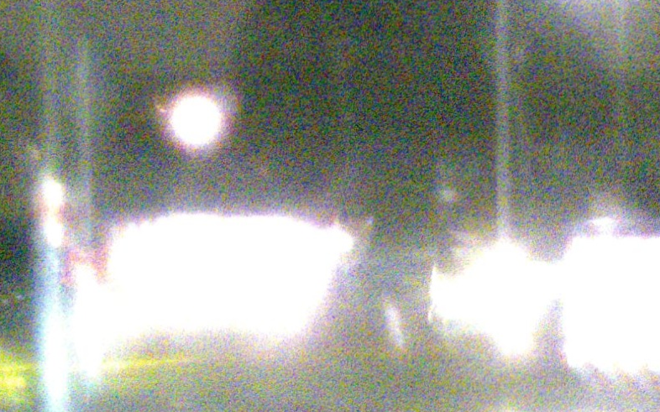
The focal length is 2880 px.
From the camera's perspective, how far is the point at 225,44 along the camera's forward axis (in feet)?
124

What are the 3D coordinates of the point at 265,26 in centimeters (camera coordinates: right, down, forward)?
(-84, -233, 3770)

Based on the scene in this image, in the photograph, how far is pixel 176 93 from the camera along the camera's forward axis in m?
37.7

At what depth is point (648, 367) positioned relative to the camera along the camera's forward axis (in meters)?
29.9

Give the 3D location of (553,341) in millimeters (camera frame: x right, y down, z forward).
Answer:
(2329, 1398, 30168)

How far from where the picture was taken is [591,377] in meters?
30.1

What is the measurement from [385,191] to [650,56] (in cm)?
3528

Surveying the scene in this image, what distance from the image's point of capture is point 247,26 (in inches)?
1486

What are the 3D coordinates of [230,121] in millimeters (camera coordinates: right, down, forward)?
(-1300, -1108, 37739)

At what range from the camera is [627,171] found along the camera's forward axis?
3015 cm

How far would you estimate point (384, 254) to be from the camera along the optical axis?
64.7 meters

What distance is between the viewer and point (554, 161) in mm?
30336

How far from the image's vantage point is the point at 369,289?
64.8 m

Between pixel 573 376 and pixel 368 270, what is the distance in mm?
34851
